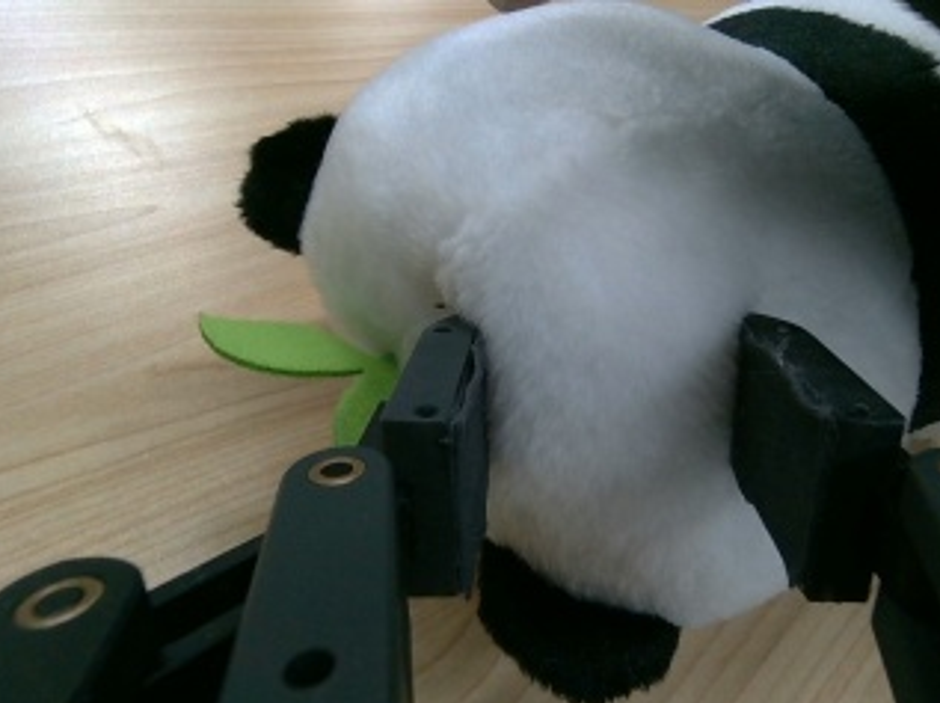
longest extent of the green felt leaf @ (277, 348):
3.6 cm.
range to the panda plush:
9.6 cm.
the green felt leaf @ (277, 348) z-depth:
13.3 cm.
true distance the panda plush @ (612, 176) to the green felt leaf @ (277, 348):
7.9 cm.
